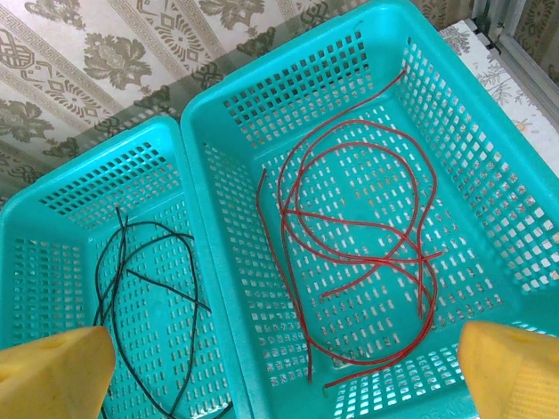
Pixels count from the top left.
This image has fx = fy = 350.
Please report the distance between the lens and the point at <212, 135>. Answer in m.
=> 0.395
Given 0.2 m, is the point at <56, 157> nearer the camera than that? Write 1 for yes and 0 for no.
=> 0
